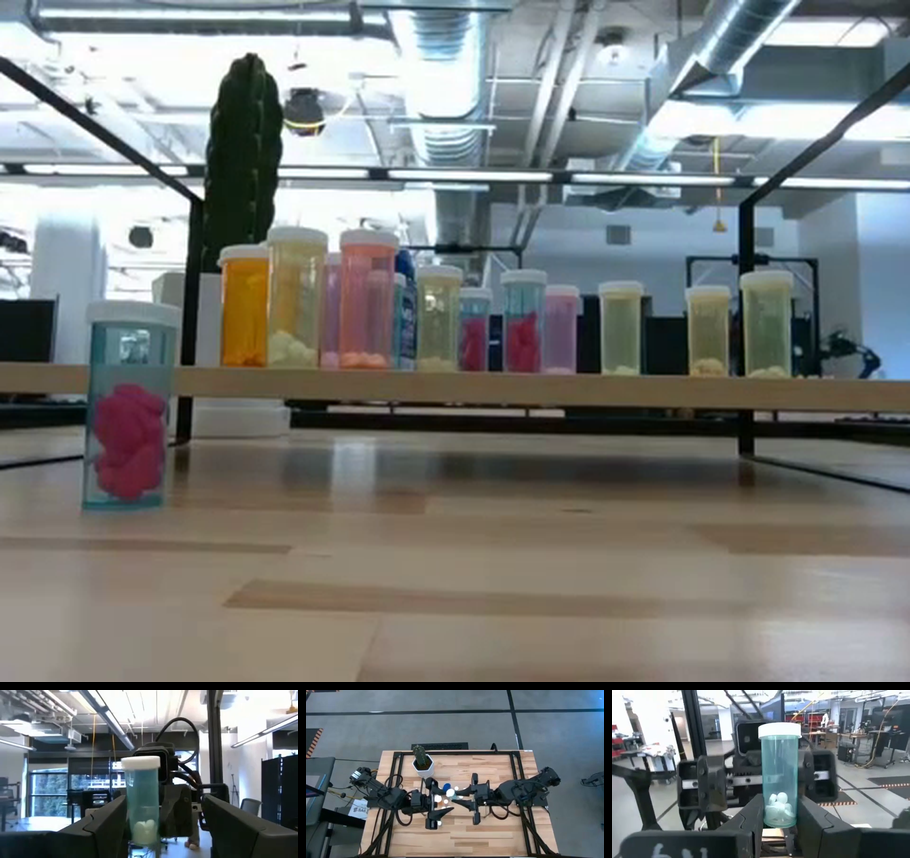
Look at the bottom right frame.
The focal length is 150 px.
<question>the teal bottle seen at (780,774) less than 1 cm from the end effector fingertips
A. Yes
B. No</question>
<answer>B.</answer>
